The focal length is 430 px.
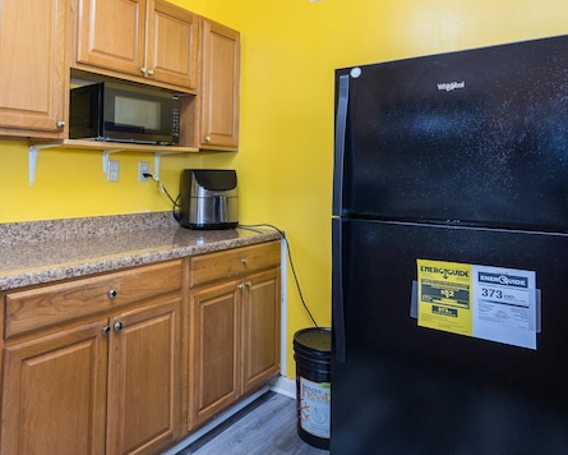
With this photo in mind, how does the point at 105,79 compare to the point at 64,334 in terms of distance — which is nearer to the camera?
the point at 64,334

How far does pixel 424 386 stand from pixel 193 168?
2.08 metres

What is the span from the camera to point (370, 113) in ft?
4.32

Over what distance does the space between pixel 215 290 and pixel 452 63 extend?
4.56 feet

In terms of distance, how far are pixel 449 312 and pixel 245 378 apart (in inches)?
55.7

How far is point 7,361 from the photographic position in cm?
133

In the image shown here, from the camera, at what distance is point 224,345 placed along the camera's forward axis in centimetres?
213

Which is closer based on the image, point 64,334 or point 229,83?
point 64,334

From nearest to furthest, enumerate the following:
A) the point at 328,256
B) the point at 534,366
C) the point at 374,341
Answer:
the point at 534,366
the point at 374,341
the point at 328,256

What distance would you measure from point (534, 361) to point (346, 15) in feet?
6.38

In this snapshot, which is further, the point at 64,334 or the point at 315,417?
the point at 315,417

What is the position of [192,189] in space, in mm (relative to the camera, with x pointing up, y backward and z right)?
(198, -2445, -496)

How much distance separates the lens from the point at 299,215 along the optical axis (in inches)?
96.7

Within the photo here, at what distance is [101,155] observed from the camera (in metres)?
2.34

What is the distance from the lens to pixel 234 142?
105 inches

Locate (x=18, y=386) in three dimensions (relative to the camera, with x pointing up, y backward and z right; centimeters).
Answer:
(-49, -135, -81)

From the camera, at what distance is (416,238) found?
1200mm

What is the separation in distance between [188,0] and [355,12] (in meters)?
1.09

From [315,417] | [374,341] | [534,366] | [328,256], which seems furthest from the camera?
[328,256]

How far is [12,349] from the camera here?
134 cm

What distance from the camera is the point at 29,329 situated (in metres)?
1.38

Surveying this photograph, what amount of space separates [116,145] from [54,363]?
3.26 feet

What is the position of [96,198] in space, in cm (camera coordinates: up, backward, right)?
(14, -231, -95)
